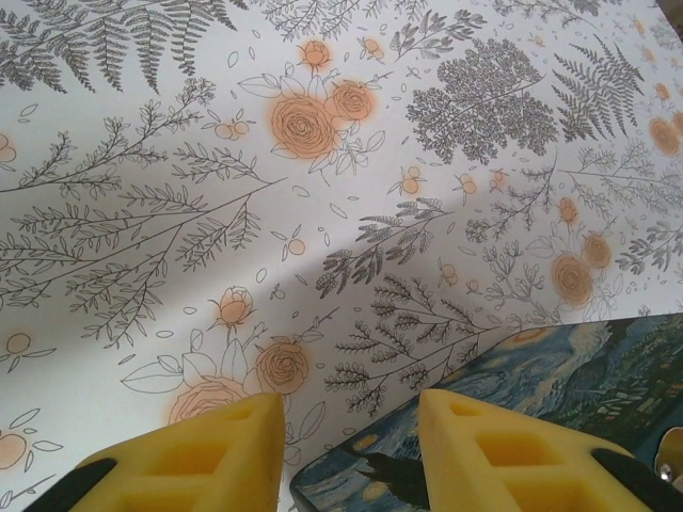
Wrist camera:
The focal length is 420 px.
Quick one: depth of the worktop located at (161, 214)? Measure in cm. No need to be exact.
21 centimeters.
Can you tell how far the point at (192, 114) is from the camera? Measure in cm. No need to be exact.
23 centimeters.
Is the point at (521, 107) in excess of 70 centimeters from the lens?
No.
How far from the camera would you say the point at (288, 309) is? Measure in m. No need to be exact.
0.22 meters.
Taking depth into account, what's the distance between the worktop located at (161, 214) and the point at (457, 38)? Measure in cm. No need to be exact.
26 centimeters.
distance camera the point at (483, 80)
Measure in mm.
326 millimeters.
